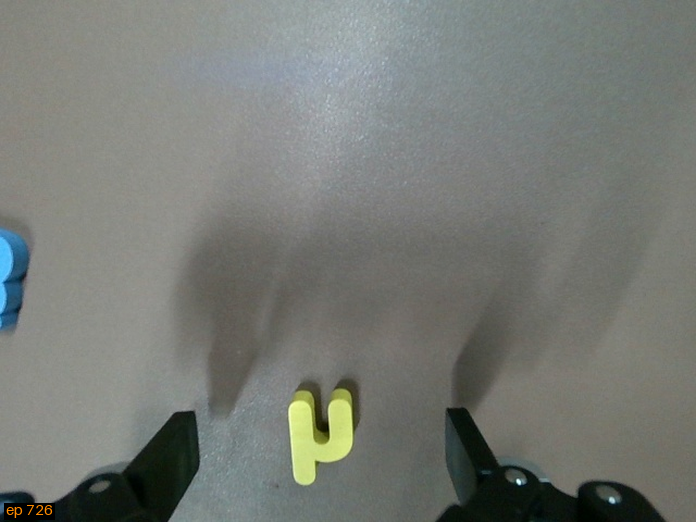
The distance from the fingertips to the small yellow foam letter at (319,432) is 8 millimetres.
